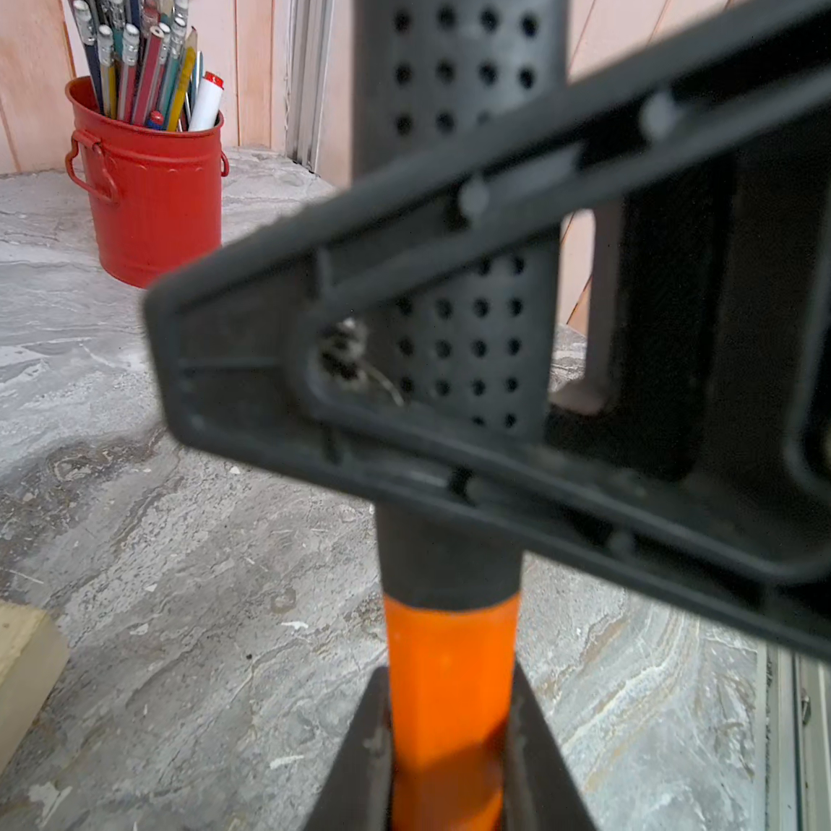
gap fingertips the orange shaft seen at (441, 748) ... 22 mm
